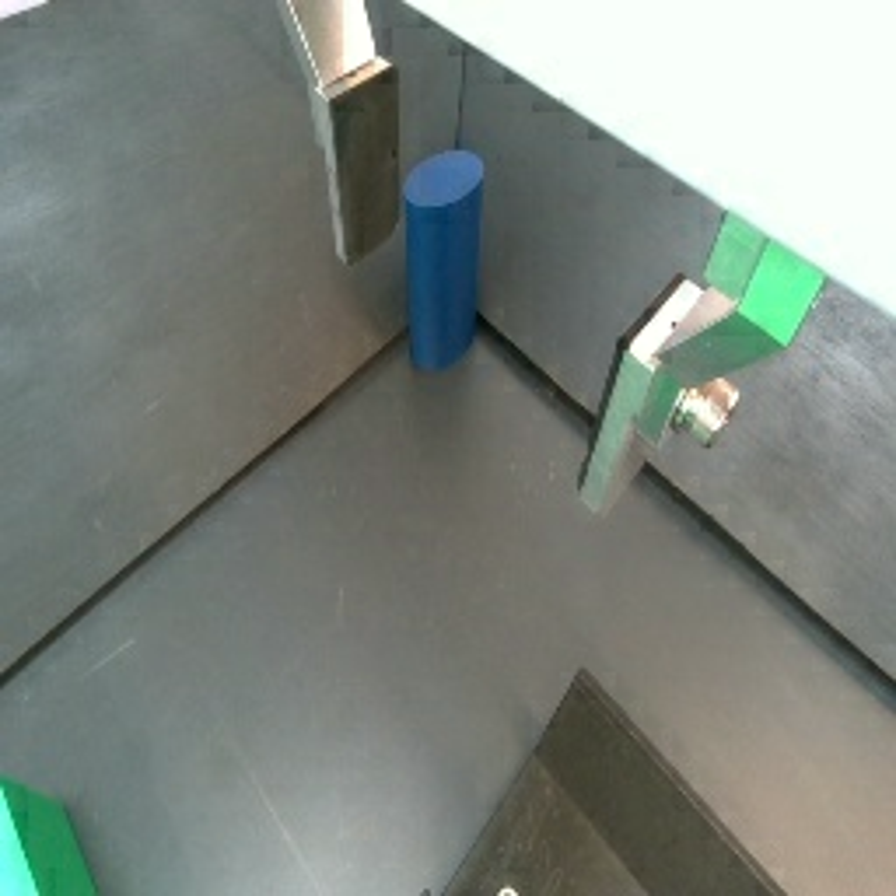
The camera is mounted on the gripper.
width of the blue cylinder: 4.5 centimetres
